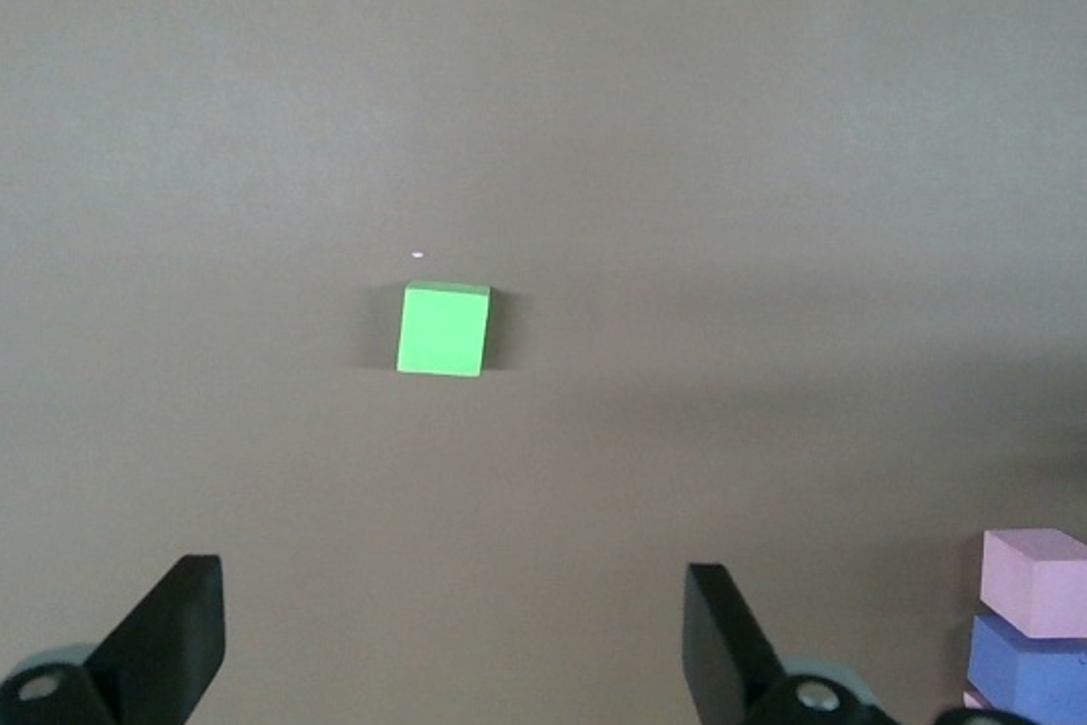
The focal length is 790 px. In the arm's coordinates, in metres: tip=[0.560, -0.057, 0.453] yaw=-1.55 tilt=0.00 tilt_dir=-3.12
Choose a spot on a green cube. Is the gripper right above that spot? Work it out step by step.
Green cube: at (442, 339)
Spot straight below the gripper: (492, 332)
Gap right in the picture ≈ -0.035 m
Gap up in the picture ≈ 0.003 m
Picture right, in the arm's axes = (cos(yaw), sin(yaw)) = (cos(-1.55), sin(-1.55)) = (0.021, -1.000)
Picture up, in the arm's axes = (-sin(yaw), cos(yaw)) = (1.000, 0.021)
Move = gap right × picture right + gap up × picture up = -0.035 × (0.021, -1.000) + 0.003 × (1.000, 0.021) = (0.002, 0.035) m
Goal = tip + move = (0.560, -0.057) + (0.002, 0.035) = (0.562, -0.022) m
Distance to move = √(0.002² + 0.035²) = 0.035 m
Lined up (within 0.02 m)? 0.035 ≥ 0.02, so no
